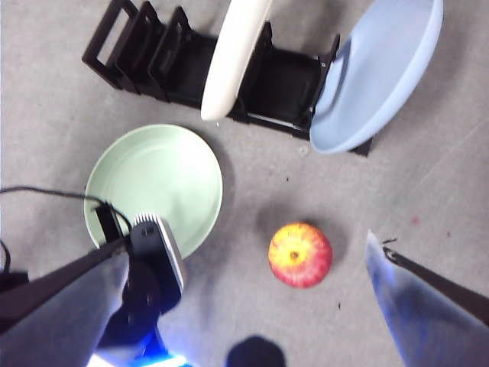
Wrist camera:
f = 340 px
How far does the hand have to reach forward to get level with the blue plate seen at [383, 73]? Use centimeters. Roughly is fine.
25 centimeters

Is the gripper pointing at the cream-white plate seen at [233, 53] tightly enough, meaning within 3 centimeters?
No

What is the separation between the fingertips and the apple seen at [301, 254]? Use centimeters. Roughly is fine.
24 centimeters

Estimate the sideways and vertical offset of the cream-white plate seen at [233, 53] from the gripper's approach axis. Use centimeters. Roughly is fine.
Left: 1 centimeter, up: 7 centimeters

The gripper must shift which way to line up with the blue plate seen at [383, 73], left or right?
Right

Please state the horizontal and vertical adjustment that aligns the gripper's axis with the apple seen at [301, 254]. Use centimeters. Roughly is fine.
Right: 5 centimeters; down: 13 centimeters

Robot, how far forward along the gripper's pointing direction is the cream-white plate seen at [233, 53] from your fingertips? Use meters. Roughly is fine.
0.22 meters

